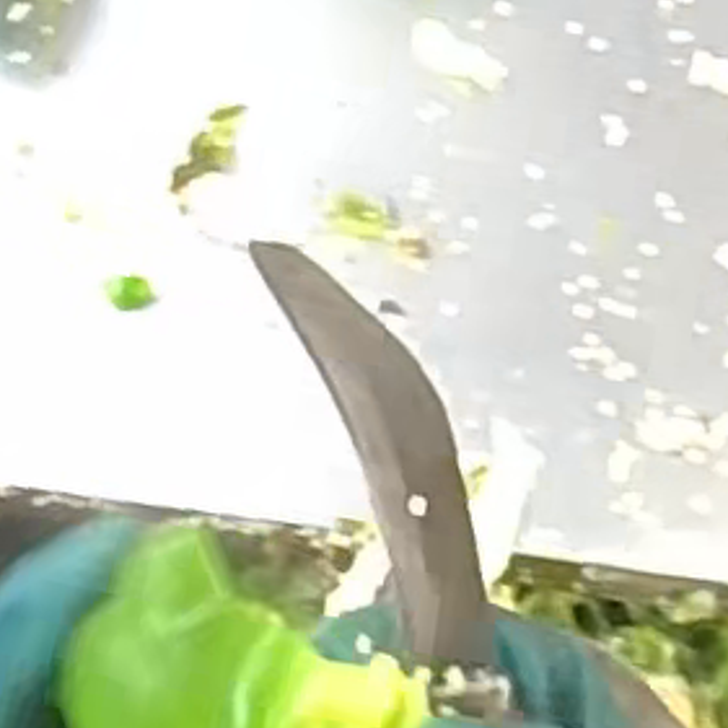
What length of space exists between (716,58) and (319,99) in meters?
0.164

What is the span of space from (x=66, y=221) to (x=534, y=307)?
18.6 cm

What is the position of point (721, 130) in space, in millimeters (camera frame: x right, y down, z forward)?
(143, -94, 595)

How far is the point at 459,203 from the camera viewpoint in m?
0.581

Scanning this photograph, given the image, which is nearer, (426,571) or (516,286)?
(426,571)

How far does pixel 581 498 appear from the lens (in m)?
0.527

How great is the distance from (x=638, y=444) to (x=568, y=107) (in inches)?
5.83

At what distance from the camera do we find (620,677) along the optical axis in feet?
1.161

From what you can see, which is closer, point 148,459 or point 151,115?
point 148,459

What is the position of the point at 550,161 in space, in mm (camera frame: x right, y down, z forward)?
(74, -80, 587)

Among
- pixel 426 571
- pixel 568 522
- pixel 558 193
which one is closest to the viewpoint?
pixel 426 571

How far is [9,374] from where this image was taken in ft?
1.813

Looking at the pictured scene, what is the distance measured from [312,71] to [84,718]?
1.150ft

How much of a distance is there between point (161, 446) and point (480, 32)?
0.222 meters

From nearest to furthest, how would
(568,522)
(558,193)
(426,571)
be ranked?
(426,571) → (568,522) → (558,193)

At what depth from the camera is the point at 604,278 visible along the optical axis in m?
0.564

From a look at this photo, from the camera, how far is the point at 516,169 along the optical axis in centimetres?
58.5

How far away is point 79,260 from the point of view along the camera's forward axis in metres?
0.572

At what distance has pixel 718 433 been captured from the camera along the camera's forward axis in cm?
53.6

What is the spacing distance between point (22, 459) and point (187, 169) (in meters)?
0.136

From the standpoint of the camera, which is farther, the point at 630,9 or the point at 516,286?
the point at 630,9

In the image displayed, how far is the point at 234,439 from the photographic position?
547 millimetres

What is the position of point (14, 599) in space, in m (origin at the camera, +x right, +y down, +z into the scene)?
(-0.082, 0.056, 0.348)
